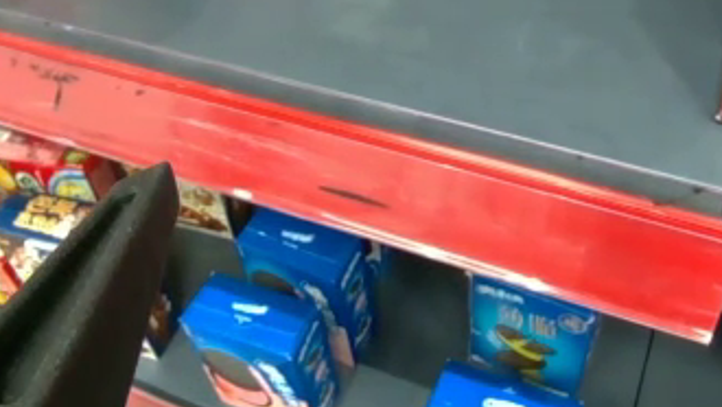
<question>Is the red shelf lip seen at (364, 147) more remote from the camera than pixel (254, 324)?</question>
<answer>no</answer>
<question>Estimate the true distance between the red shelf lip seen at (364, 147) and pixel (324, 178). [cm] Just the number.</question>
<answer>2.3</answer>
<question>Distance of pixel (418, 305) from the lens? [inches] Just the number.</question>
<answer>26.0</answer>
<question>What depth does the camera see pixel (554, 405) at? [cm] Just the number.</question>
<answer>45.1</answer>
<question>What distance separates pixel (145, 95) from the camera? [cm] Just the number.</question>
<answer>28.2</answer>
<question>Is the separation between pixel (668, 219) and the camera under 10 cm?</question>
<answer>no</answer>
